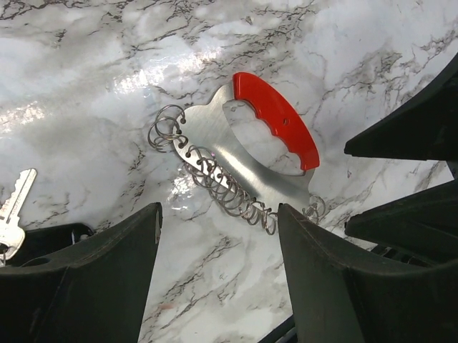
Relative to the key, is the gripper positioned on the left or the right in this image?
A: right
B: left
A
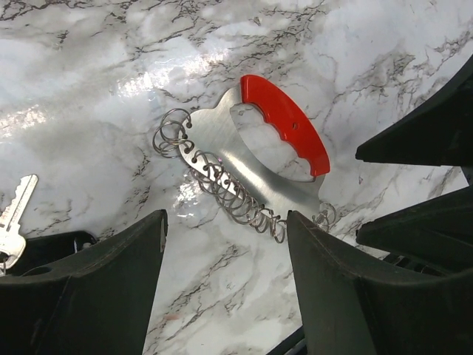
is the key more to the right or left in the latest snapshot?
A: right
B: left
B
